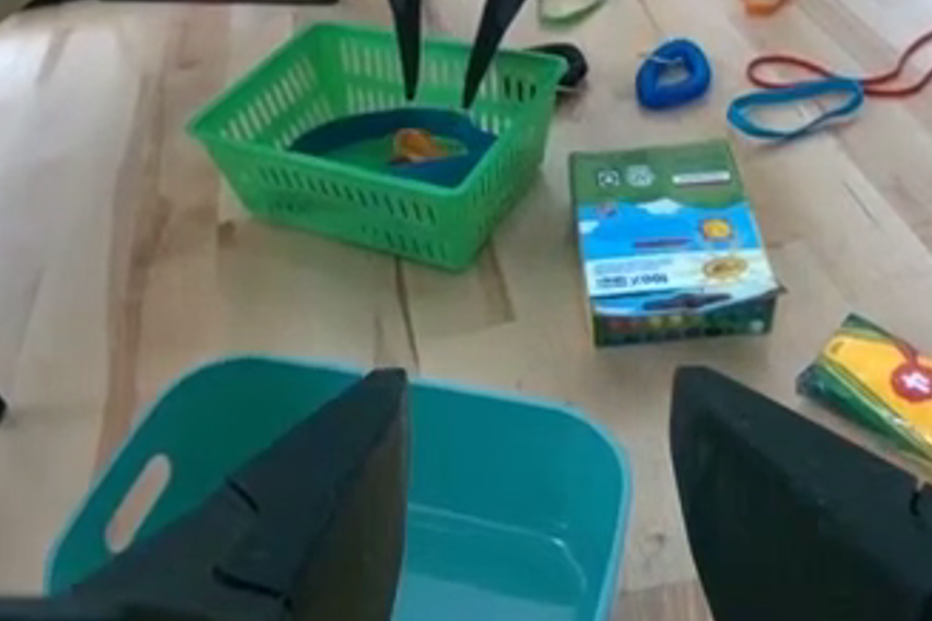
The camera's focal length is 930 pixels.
As seen in the photo, from the gripper the green basket near (329, 78) is off to the left.
The green basket near (329, 78), as compared with the teal bin near (520, 474), is found further to the left in the image.
Along the image's vertical axis, the teal bin near (520, 474) is displaced from the green basket near (329, 78) in this direction: down.
Pushing the teal bin near (520, 474) to the green basket near (329, 78) moves it, in depth from the camera, farther
